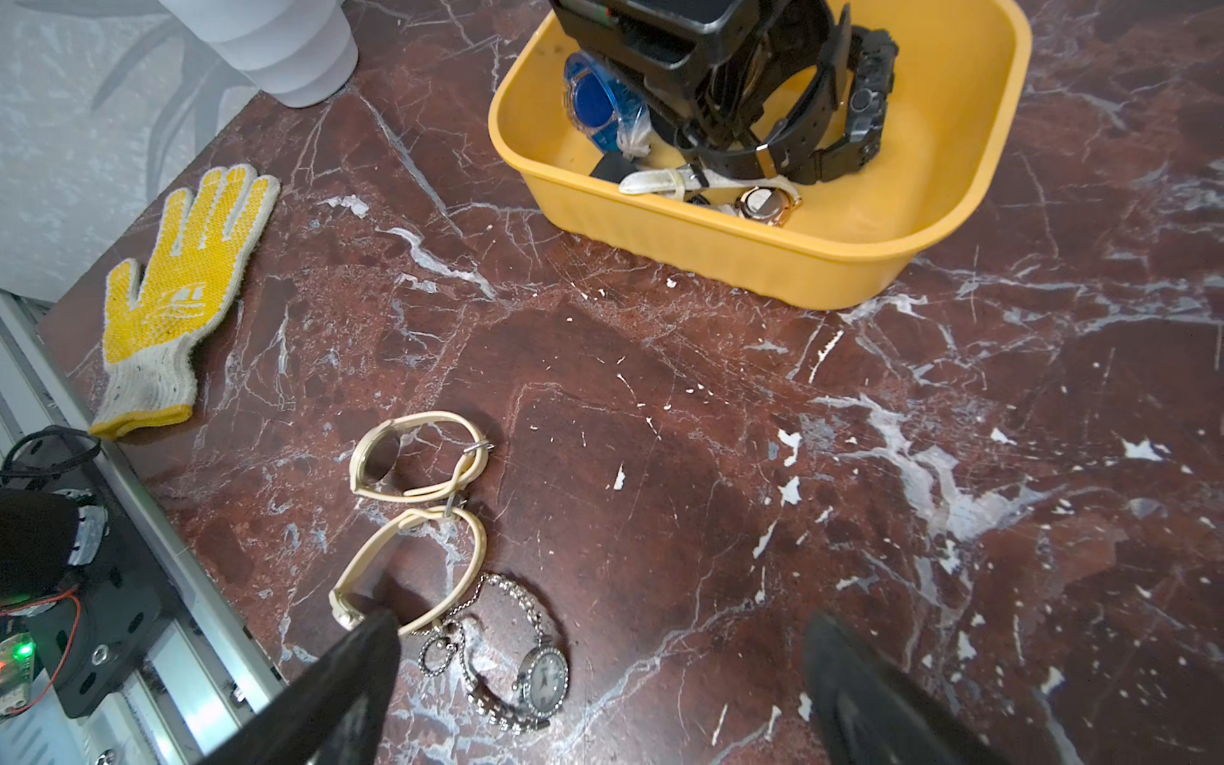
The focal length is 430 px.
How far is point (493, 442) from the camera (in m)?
0.250
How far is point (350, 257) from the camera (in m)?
0.327
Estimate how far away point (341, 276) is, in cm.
32.2
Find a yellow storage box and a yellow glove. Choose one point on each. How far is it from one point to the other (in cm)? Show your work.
Yellow storage box: pixel (864, 221), depth ≈ 24.2 cm
Yellow glove: pixel (163, 312), depth ≈ 33.8 cm
Gap in the image plane ≈ 49.2 cm
Depth gap = 33.8 - 24.2 = 9.6 cm
Distance = √(gap in the image plane² + depth gap²) = √(49.2² + 9.6²) = 50.1 cm
